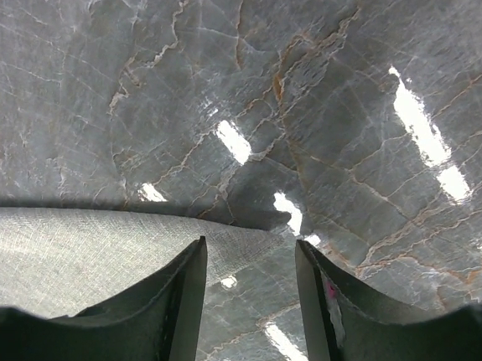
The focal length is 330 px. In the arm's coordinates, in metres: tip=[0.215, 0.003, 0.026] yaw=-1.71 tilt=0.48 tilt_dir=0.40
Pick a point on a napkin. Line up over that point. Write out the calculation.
Napkin: at (256, 233)
Going straight down, the gripper lands at: (259, 227)
Offset right in the picture ≈ -0.002 m
Offset up in the picture ≈ -0.003 m
Picture right, in the arm's axes = (cos(yaw), sin(yaw)) = (cos(-1.71), sin(-1.71)) = (-0.139, -0.990)
Picture up, in the arm's axes = (-sin(yaw), cos(yaw)) = (0.990, -0.139)
Move = offset right × picture right + offset up × picture up = -0.002 × (-0.139, -0.990) + (-0.003) × (0.990, -0.139) = (-0.003, 0.002) m
Goal = tip + move = (0.215, 0.003) + (-0.003, 0.002) = (0.212, 0.005) m
Distance to move = √((-0.003)² + 0.002²) = 0.004 m
Already lined up (within 0.02 m)? 0.004 < 0.02, so yes
